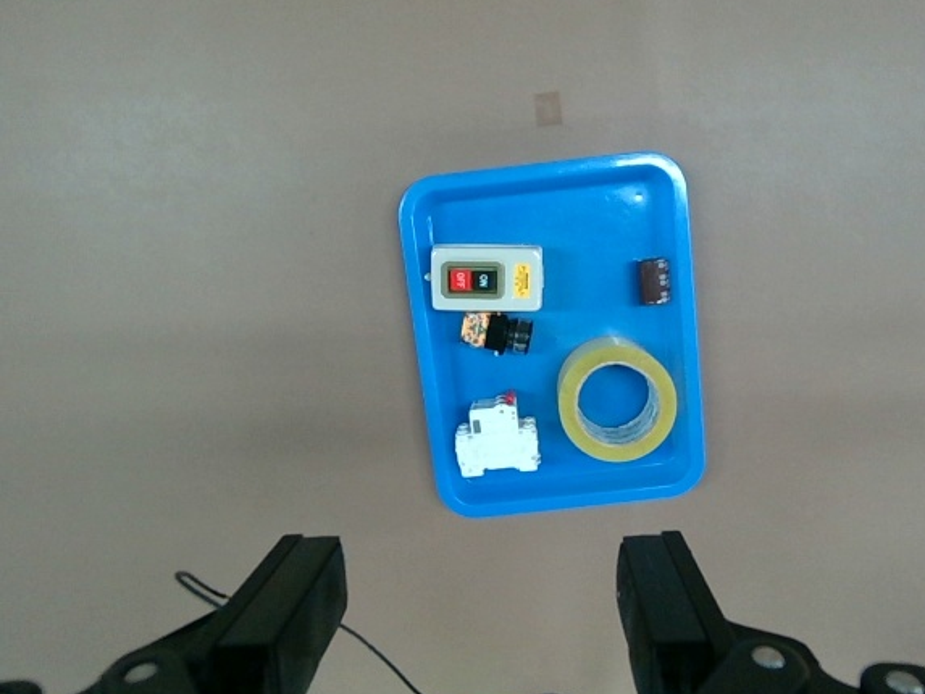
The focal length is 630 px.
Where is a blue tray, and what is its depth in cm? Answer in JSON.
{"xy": [607, 212], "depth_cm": 60.0}
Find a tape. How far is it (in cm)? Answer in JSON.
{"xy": [636, 438], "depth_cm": 59.8}
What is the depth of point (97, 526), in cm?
65.8
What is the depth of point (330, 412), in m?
0.635
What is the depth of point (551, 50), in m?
0.576
